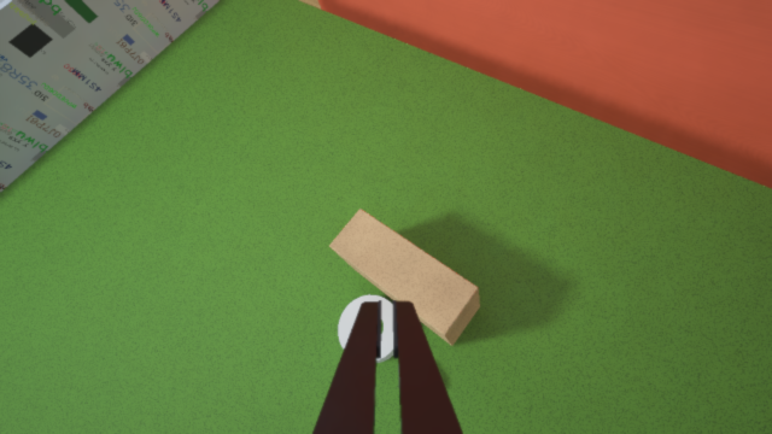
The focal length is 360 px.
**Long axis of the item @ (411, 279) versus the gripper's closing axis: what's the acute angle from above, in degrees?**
40

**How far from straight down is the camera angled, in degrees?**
29

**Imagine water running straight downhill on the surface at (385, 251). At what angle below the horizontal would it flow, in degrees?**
0

